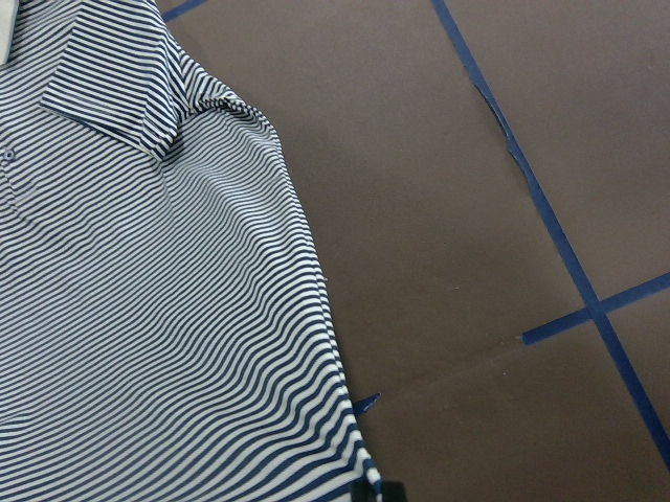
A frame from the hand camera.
Tell me the distance between the camera and the spot at (578, 294). I need it in centimeters. Answer in JSON.
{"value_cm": 36.9}

Is the spot at (455, 192) out past 20 cm from the camera? Answer in JSON.
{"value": true}

Farther one, the spot at (266, 75) or the spot at (445, 484)? Answer in JSON.
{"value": "spot at (266, 75)"}

What distance is the spot at (379, 38) from the camera at? I need it in centimeters. Answer in JSON.
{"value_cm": 42.3}

What's the depth to the spot at (317, 133)? I need it in centimeters. Answer in JSON.
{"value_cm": 42.0}

Between the spot at (578, 294) and the spot at (445, 484), what's the distance? I need it in centimeters. Answer in JSON.
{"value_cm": 17.6}

